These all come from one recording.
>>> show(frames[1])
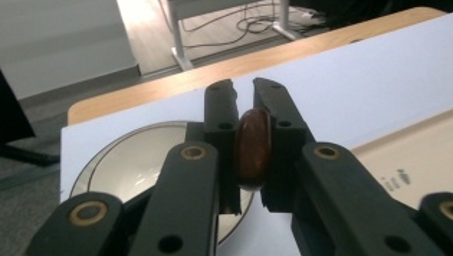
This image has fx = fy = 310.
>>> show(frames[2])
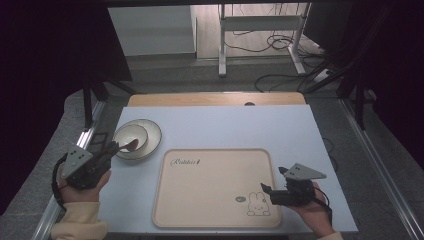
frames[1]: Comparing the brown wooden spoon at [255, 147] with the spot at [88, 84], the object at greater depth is the spot at [88, 84].
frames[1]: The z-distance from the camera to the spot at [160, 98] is 510 mm.
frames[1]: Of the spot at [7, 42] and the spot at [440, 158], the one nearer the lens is the spot at [440, 158].
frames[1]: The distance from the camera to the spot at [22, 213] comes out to 1159 mm.
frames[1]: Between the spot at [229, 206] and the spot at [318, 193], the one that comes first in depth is the spot at [318, 193].
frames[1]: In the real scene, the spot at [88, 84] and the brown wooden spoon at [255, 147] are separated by 1842 mm, point to point.
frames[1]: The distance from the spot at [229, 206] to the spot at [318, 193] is 32 mm.
